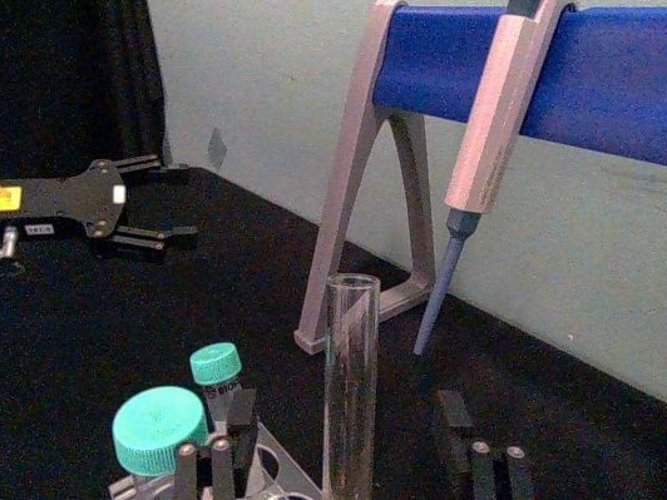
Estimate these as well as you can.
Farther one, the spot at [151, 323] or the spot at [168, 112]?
the spot at [168, 112]
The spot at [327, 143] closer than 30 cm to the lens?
no
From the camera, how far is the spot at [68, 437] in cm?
33.7 cm
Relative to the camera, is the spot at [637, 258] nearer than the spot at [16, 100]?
yes
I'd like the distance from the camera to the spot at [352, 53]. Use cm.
53.6 cm
